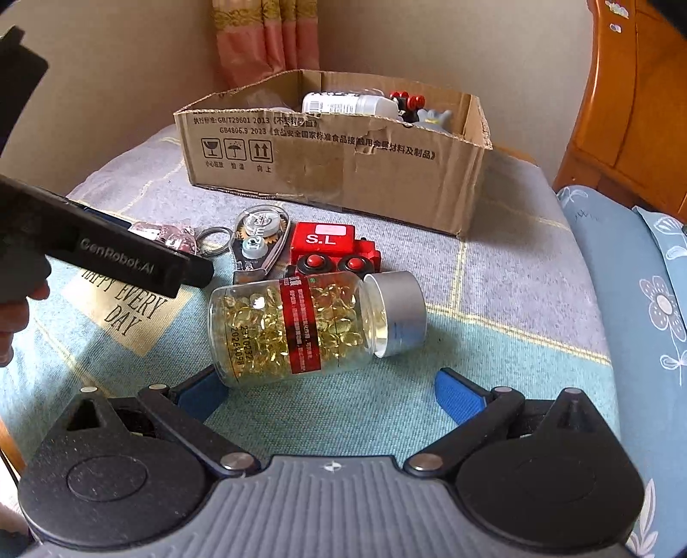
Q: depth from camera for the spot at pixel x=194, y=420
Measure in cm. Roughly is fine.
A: 7 cm.
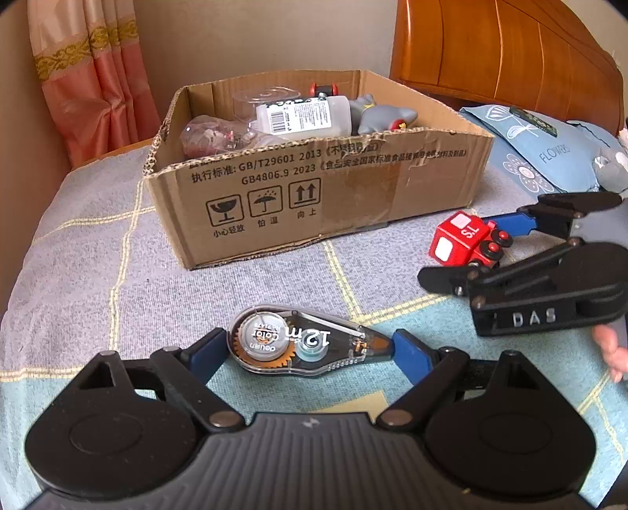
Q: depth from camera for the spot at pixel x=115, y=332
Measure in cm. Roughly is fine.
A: 15 cm.
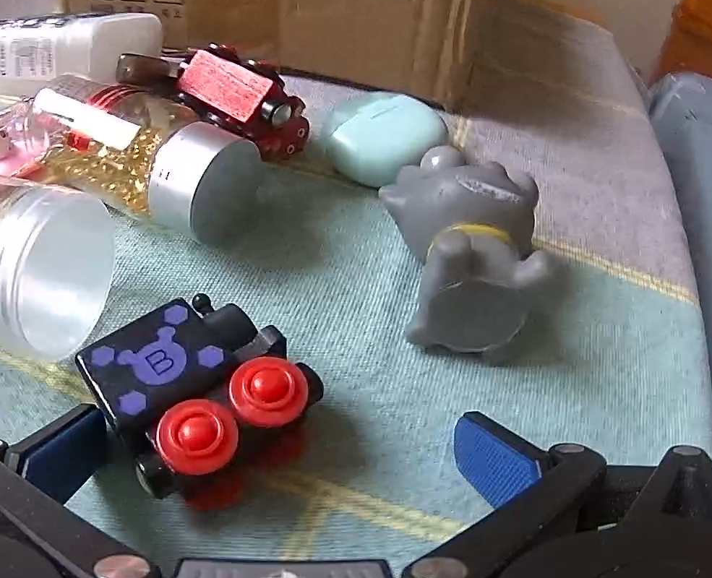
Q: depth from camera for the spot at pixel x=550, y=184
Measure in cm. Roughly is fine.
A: 26 cm.
